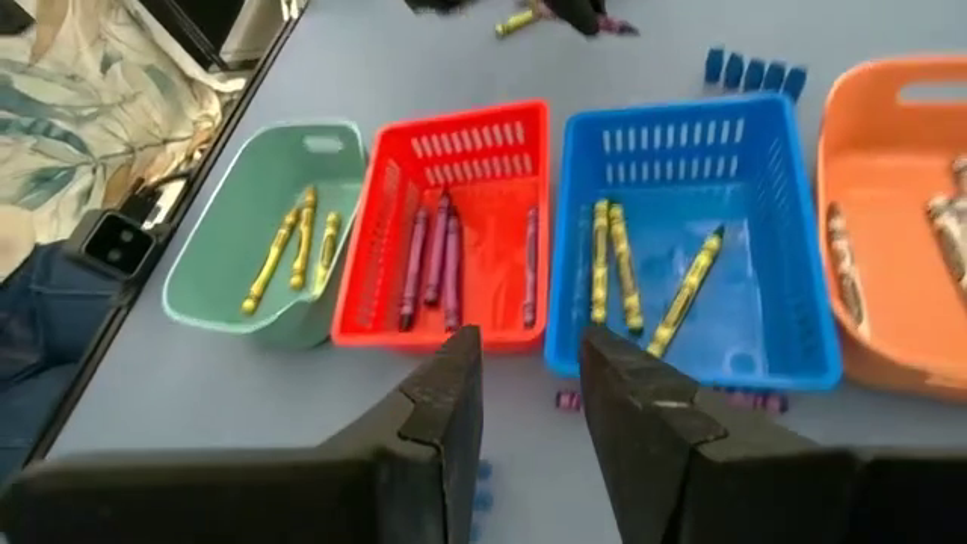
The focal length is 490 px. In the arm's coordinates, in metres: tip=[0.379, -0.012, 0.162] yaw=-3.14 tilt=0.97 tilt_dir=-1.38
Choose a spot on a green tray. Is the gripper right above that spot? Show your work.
Green tray: at (259, 241)
Going straight down, the gripper lands at: (594, 487)
Offset right in the picture ≈ -0.223 m
Offset up in the picture ≈ 0.176 m
Picture right, in the arm's axes = (cos(yaw), sin(yaw)) = (cos(-3.14), sin(-3.14)) = (-1.000, -0.002)
Picture up, in the arm's axes = (-sin(yaw), cos(yaw)) = (0.002, -1.000)
Move = offset right × picture right + offset up × picture up = -0.223 × (-1.000, -0.002) + 0.176 × (0.002, -1.000) = (0.223, -0.176) m
Target = tip + move = (0.379, -0.012) + (0.223, -0.176) = (0.602, -0.188) m
Length of the move = √(0.223² + (-0.176)²) = 0.284 m
Lined up (within 0.02 m)? 0.284 ≥ 0.02, so no
